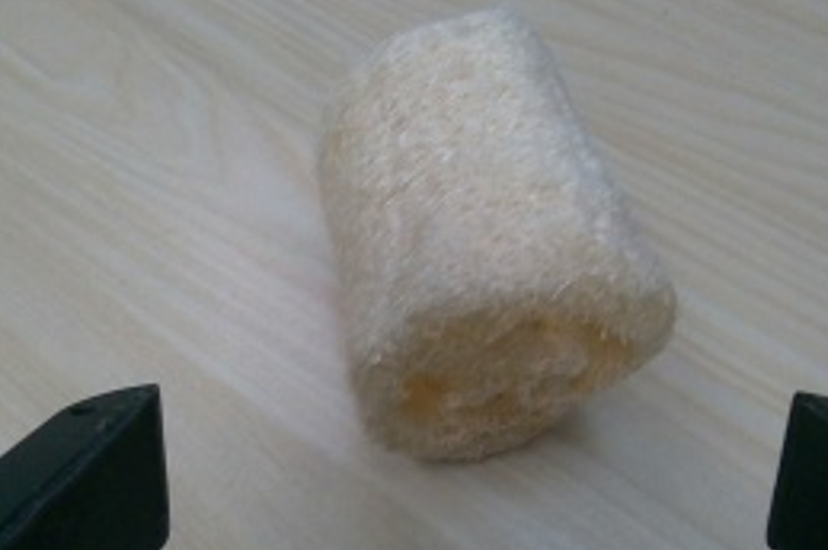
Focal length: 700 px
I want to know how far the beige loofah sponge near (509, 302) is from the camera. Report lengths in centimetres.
Around 11.2 centimetres
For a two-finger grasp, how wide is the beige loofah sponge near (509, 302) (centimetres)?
Around 5.3 centimetres
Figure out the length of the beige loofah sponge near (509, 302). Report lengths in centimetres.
Around 8.3 centimetres
